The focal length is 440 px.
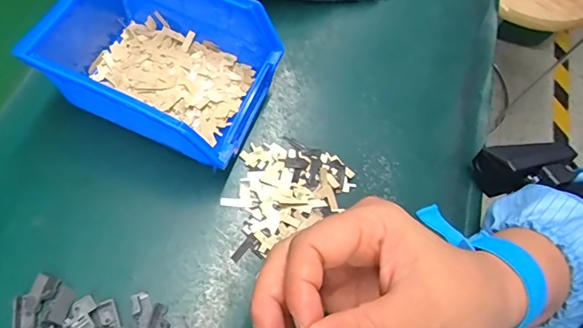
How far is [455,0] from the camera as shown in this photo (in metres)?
0.422

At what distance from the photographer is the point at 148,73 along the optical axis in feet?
1.053

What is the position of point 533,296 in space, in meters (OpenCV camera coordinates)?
(0.115, 0.063, 0.221)

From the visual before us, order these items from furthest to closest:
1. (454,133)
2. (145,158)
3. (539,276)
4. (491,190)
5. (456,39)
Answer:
(456,39)
(454,133)
(491,190)
(145,158)
(539,276)

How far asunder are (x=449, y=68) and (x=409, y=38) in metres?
0.045

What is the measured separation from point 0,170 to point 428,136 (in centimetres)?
32.0

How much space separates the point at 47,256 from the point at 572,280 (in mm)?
307

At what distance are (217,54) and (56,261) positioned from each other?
185mm

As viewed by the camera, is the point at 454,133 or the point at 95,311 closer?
the point at 95,311

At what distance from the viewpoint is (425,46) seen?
40.0 centimetres

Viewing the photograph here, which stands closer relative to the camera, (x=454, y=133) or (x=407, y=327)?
(x=407, y=327)

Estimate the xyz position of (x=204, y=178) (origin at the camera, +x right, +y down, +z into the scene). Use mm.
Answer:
(-63, 10, 310)

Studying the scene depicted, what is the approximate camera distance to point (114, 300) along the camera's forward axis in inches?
10.55

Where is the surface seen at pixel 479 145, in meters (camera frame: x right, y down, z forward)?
(0.151, -0.016, 0.362)

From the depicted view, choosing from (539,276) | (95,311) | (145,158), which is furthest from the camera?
(145,158)

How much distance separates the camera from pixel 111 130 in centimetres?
30.3

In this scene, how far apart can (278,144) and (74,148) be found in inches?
5.82

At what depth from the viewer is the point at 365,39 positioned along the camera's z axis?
38.8 centimetres

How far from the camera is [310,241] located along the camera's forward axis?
0.191 m

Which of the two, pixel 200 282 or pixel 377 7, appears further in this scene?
pixel 377 7

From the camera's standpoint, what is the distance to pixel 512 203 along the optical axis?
294 millimetres

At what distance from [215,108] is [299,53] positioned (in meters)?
0.095

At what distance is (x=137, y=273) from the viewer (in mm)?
278
